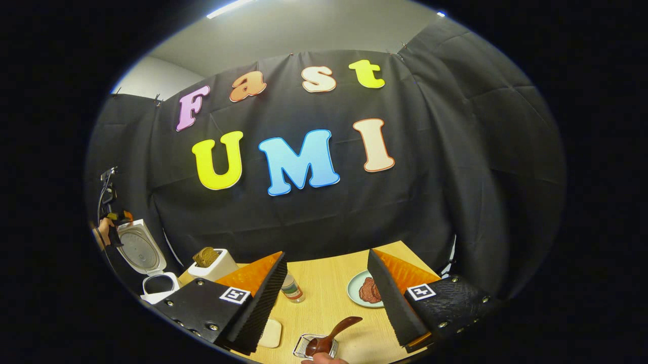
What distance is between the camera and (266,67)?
0.720 m

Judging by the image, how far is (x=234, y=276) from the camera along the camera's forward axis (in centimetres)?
8.5

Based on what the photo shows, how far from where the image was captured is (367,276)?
0.464 m

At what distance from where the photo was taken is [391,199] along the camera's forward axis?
2.542 ft

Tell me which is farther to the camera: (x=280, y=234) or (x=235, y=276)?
(x=280, y=234)

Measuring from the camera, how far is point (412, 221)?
2.550 ft

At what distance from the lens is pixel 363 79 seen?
0.774m

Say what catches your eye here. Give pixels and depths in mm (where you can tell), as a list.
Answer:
- wooden table [329, 282]: 486 mm
- dark wooden spoon [336, 328]
- small bottle [291, 288]: 373 mm
- pale rice container [271, 333]
- wire chopstick holder [302, 346]
- white rice cooker [154, 286]

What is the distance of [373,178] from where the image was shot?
0.767 metres

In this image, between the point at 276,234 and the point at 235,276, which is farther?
the point at 276,234

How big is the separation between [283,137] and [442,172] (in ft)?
2.793

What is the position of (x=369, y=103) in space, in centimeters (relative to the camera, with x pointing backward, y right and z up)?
(-76.7, 24.0, 51.0)

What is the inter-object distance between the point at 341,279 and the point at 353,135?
0.718 meters

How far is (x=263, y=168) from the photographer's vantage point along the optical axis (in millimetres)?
725

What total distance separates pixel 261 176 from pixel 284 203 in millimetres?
183

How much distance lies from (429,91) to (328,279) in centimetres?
122.1

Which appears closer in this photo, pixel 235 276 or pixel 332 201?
pixel 235 276

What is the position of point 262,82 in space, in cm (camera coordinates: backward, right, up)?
(-71.5, -36.6, 68.2)
